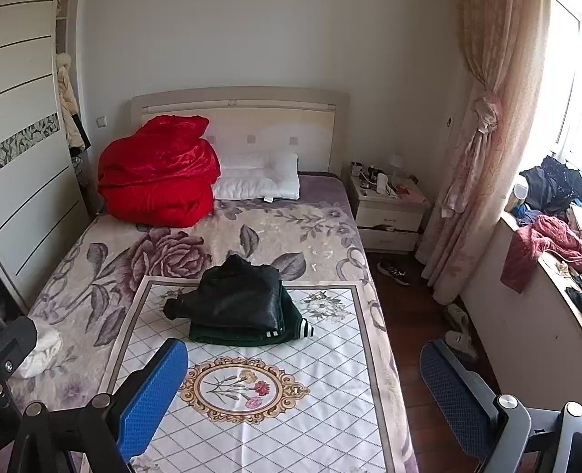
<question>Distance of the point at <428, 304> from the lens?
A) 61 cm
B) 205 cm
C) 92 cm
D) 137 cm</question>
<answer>D</answer>
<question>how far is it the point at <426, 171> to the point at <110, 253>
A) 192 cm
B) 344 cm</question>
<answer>A</answer>
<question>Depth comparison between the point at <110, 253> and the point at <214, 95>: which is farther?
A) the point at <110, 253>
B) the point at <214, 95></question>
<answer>B</answer>
